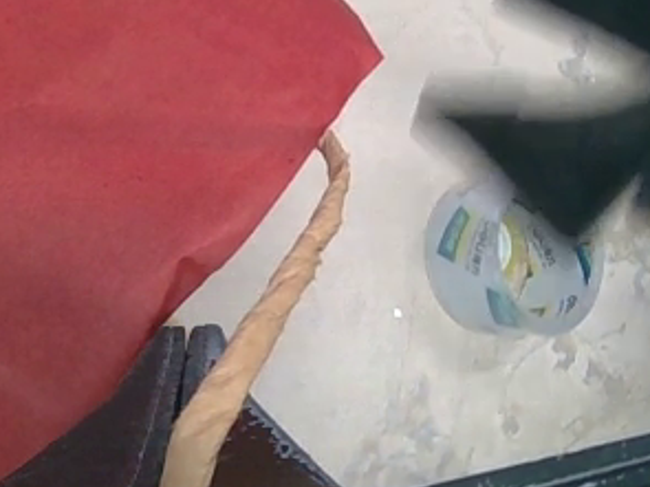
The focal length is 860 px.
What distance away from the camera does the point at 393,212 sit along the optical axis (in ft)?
1.633

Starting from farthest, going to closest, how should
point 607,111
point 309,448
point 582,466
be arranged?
point 582,466 → point 309,448 → point 607,111

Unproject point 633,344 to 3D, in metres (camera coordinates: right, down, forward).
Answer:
(0.207, 0.068, 0.608)

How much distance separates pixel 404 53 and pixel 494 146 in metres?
0.202

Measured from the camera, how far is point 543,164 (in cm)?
31.7

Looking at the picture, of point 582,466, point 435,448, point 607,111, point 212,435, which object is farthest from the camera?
point 582,466

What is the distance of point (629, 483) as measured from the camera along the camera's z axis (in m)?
0.585

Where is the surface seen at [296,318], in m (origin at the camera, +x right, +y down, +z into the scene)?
(-0.016, 0.039, 0.455)

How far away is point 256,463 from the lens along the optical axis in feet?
0.284

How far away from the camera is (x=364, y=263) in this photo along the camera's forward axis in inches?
19.03

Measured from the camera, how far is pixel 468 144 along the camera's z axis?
1.099 feet

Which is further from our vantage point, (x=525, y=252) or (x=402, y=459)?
(x=525, y=252)

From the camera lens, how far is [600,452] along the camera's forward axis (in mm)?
579

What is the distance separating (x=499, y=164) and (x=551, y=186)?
0.022 m

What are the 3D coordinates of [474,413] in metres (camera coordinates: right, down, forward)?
(0.087, 0.099, 0.522)

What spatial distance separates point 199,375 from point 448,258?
39.0 cm

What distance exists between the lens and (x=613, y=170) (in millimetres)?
297

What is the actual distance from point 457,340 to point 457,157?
11.0cm

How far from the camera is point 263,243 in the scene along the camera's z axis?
445 millimetres

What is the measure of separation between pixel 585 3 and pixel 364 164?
0.164 m

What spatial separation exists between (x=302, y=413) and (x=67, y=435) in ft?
1.202

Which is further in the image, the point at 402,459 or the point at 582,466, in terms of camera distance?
the point at 582,466
